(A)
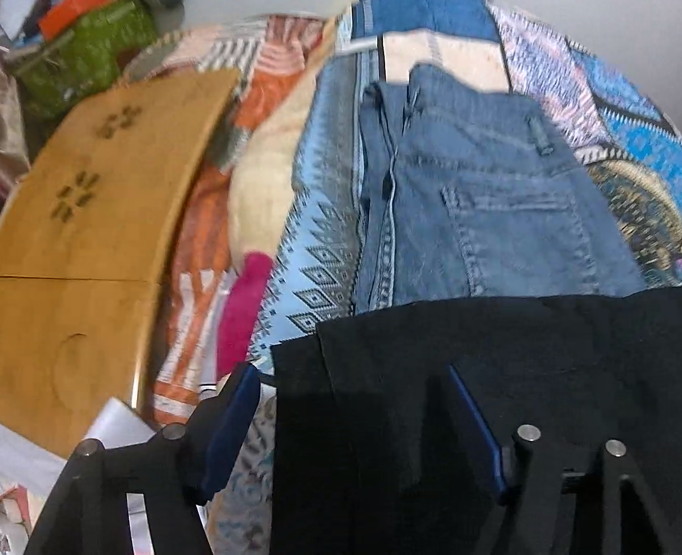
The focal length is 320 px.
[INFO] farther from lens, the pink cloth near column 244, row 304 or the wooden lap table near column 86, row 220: The wooden lap table
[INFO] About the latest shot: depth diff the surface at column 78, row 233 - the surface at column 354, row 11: -0.132 metres
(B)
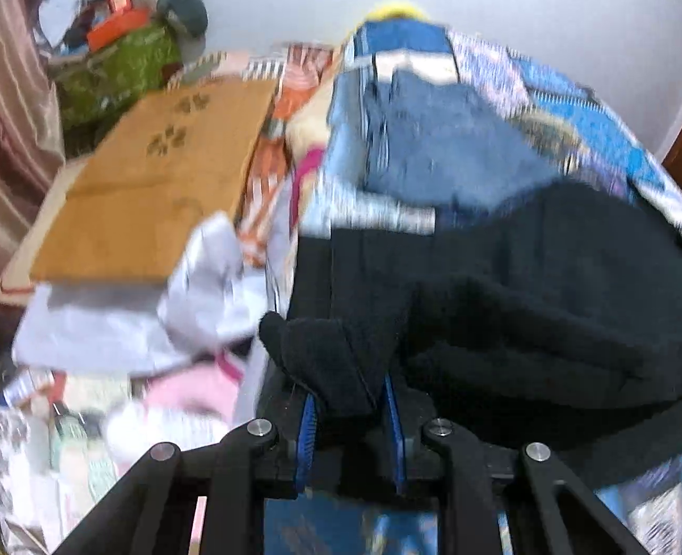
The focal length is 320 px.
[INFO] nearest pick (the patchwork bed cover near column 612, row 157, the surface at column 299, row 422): The surface at column 299, row 422
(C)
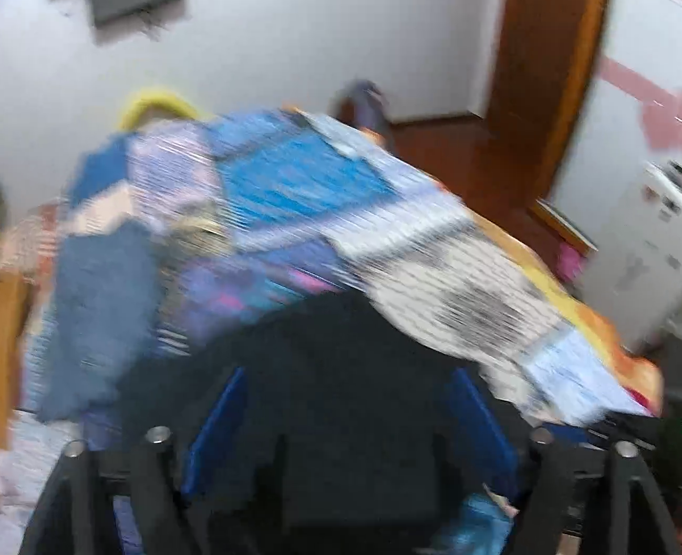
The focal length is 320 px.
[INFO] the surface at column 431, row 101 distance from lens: 1.896 metres
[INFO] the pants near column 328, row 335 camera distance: 0.264 metres
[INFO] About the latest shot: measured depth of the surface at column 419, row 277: 0.396 metres
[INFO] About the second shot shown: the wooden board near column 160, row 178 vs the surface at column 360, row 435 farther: The wooden board near column 160, row 178
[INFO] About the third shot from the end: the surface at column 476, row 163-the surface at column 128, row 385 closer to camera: The surface at column 128, row 385
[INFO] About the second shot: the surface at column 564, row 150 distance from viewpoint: 0.336 metres
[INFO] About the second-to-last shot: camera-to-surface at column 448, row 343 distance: 0.140 metres
